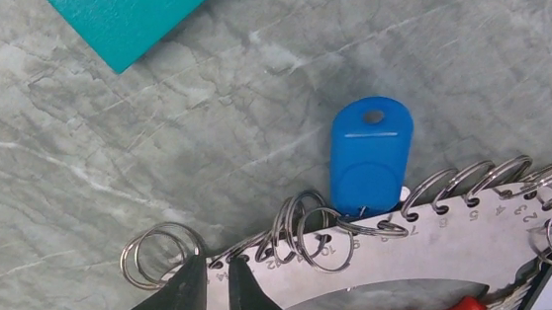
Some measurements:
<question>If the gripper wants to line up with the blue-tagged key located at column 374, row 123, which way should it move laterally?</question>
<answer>right</answer>
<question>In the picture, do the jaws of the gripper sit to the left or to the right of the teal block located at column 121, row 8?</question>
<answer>right</answer>
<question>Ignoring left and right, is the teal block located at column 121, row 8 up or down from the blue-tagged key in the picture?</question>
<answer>up</answer>
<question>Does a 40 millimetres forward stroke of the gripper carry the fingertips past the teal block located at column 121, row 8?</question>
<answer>yes</answer>
